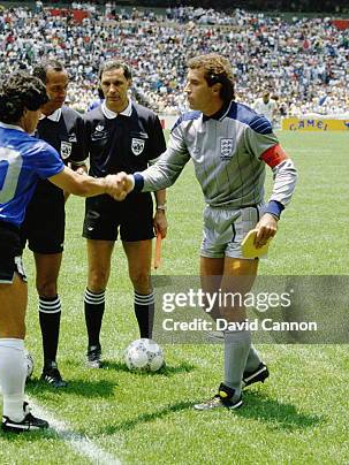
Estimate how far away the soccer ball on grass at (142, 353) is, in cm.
1276.6
